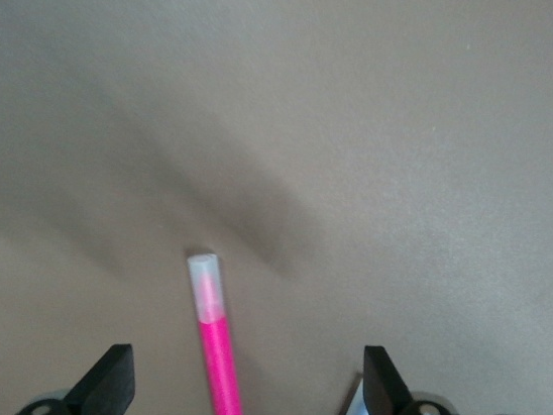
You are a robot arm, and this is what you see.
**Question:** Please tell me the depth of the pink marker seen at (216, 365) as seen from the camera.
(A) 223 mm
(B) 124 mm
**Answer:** (A) 223 mm

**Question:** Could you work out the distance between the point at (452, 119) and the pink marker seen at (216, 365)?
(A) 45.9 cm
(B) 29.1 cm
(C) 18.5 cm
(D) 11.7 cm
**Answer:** (C) 18.5 cm

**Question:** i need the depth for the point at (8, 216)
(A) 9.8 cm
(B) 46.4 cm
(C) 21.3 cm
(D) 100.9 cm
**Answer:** (C) 21.3 cm

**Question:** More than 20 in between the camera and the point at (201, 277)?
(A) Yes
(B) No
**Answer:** (B) No

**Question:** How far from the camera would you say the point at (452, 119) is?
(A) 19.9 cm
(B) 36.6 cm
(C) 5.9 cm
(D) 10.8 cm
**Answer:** (A) 19.9 cm

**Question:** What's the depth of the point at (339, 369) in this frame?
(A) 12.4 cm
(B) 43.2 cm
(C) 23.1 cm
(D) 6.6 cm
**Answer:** (C) 23.1 cm

